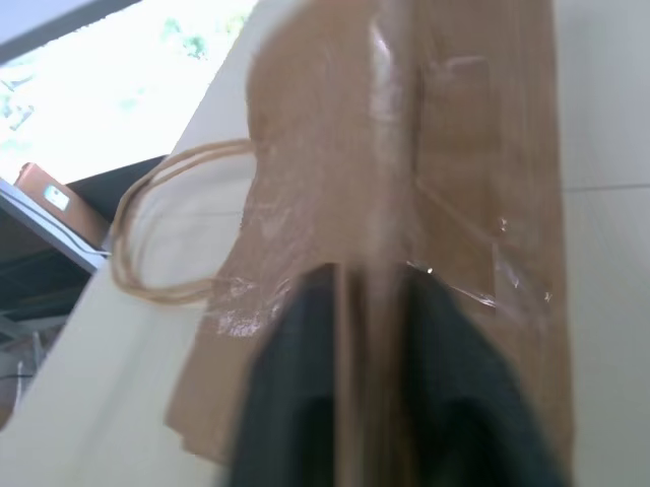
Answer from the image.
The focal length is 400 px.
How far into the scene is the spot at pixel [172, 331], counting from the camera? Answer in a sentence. The camera sees the spot at pixel [172, 331] at a depth of 0.193 meters.
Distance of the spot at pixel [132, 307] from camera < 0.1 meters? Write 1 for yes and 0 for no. 0
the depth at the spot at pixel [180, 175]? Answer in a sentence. The depth of the spot at pixel [180, 175] is 0.281 meters.
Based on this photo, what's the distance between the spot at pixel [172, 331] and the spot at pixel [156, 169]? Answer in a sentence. From the spot at pixel [172, 331] to the spot at pixel [156, 169] it is 0.151 meters.
